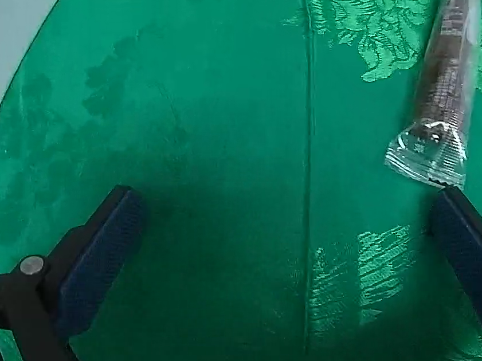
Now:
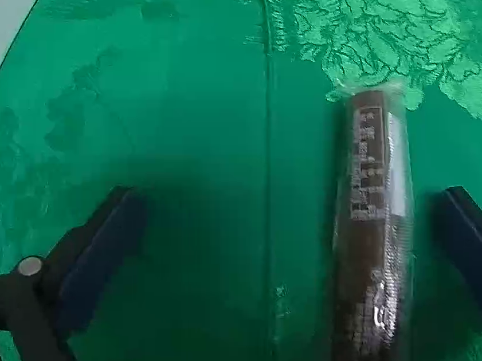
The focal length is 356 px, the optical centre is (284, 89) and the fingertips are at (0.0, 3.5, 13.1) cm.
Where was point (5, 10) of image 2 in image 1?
out of view
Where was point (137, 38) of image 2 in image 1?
[178, 15]
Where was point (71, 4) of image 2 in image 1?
out of view
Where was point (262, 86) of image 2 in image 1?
[303, 64]
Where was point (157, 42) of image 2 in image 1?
[199, 20]
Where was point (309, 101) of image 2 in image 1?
[347, 81]
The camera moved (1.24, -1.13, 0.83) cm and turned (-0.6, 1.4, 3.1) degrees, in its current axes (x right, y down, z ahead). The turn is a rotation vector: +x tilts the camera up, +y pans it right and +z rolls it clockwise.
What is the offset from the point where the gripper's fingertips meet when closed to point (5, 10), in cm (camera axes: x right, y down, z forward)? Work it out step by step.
Match in image 1: out of view, so can't triangulate
Depth by eye ~ 15.5 cm
Right of the camera ~ -16.2 cm
Down from the camera ~ -4.6 cm
Offset = (right, down, depth) - fingertips = (-16.2, -4.6, 15.5) - (0.0, 3.5, 13.1) = (-16.2, -8.1, 2.4) cm
Between the fingers? no
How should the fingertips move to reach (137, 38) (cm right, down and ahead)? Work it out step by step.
Match in image 1: (178, 15)
Lens distortion: too large to triangulate
Depth by eye ~ 16.0 cm
Right of the camera ~ -7.1 cm
Down from the camera ~ -2.5 cm
Offset = (right, down, depth) - fingertips = (-7.1, -2.5, 16.0) - (0.0, 3.5, 13.1) = (-7.1, -6.0, 2.9) cm
Between the fingers? no
